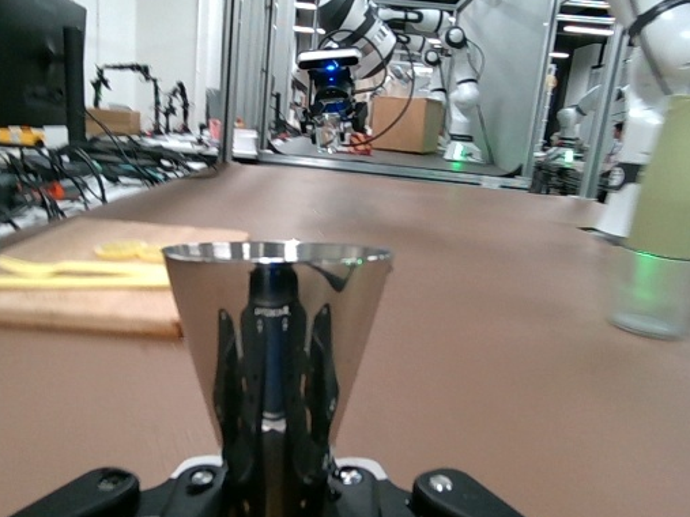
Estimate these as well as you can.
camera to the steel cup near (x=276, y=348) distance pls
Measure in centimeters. 9.8
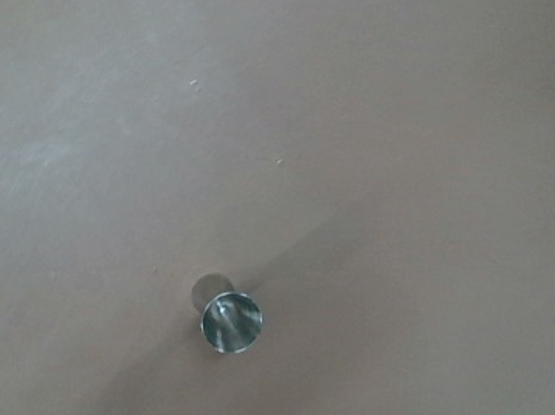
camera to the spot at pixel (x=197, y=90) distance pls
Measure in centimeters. 55.7
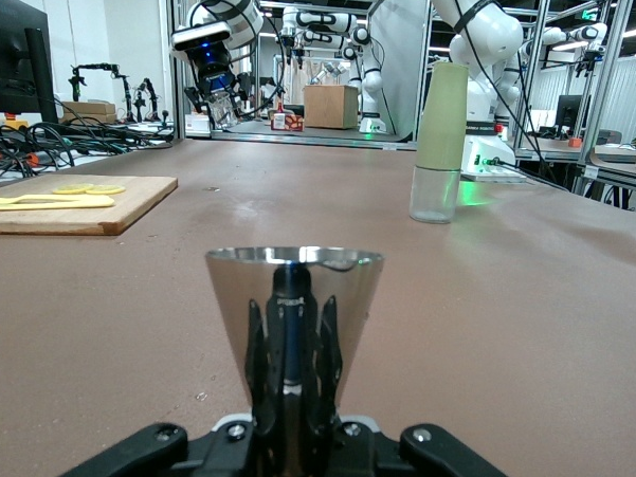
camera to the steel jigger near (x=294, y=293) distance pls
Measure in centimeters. 9.7
